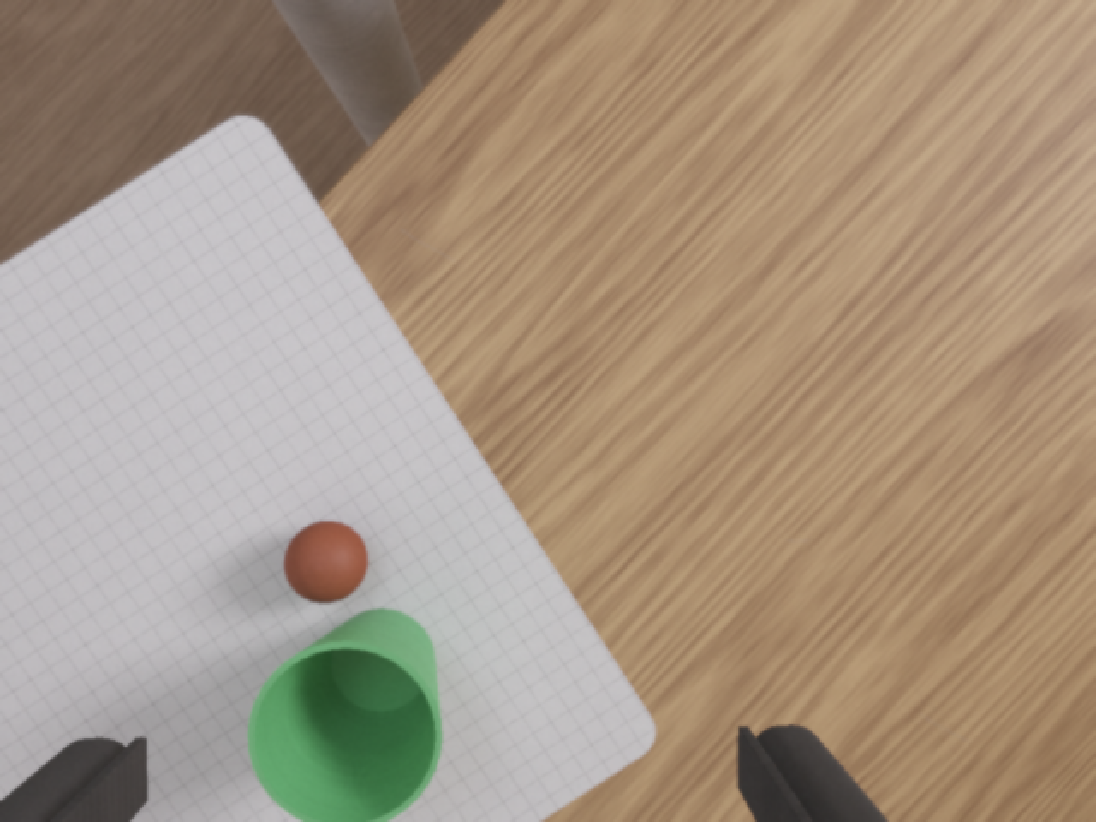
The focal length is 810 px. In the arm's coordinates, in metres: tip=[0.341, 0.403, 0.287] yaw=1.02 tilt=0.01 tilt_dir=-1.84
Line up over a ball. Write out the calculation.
Ball: at (326, 562)
Spot straight below the gripper: (498, 483)
Offset right in the picture ~ -0.084 m
Offset up in the picture ~ -0.033 m
Picture right, in the arm's axes = (cos(yaw), sin(yaw)) = (cos(1.02), sin(1.02)) = (0.523, 0.852)
Picture up, in the arm's axes = (-sin(yaw), cos(yaw)) = (-0.852, 0.523)
Move = offset right * picture right + offset up * picture up = -0.084 * (0.523, 0.852) + (-0.033) * (-0.852, 0.523) = (-0.016, -0.089) m
Target = tip + move = (0.341, 0.403) + (-0.016, -0.089) = (0.325, 0.314) m
Length of the move = sqrt((-0.016)**2 + (-0.089)**2) = 0.090 m
Lined up before the move (within 0.02 m)? 0.090 >= 0.02, so no
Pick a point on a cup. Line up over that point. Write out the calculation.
Cup: at (351, 721)
Spot straight below the gripper: (498, 483)
Offset right in the picture ~ -0.078 m
Offset up in the picture ~ -0.124 m
Picture right, in the arm's axes = (cos(yaw), sin(yaw)) = (cos(1.02), sin(1.02)) = (0.523, 0.852)
Picture up, in the arm's axes = (-sin(yaw), cos(yaw)) = (-0.852, 0.523)
Move = offset right * picture right + offset up * picture up = -0.078 * (0.523, 0.852) + (-0.124) * (-0.852, 0.523) = (0.065, -0.131) m
Target = tip + move = (0.341, 0.403) + (0.065, -0.131) = (0.406, 0.272) m
Length of the move = sqrt(0.065**2 + (-0.131)**2) = 0.146 m
Lined up before the move (within 0.02 m)? 0.146 >= 0.02, so no
